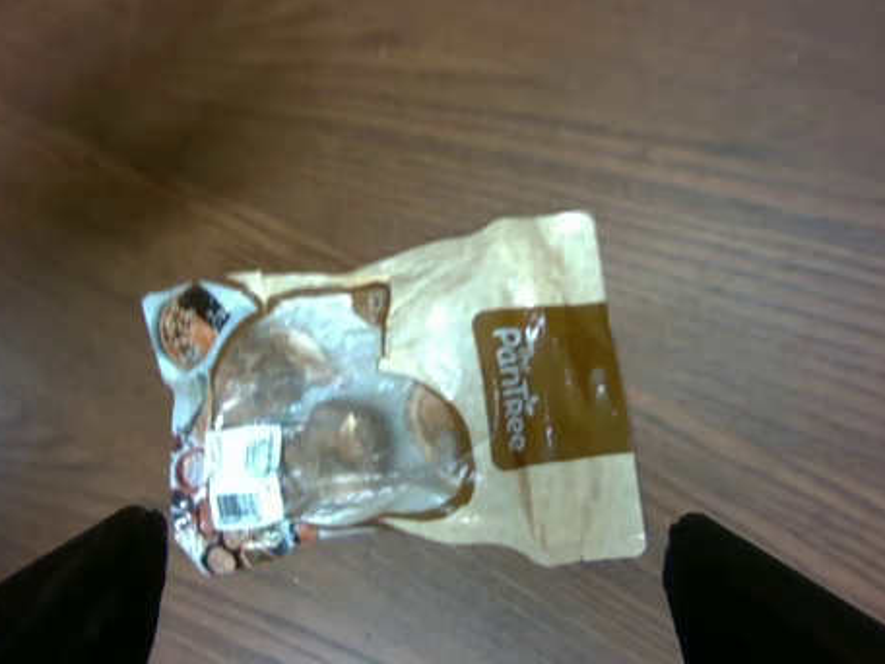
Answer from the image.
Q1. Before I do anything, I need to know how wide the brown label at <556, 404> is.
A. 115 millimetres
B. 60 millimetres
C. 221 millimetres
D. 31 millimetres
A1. B

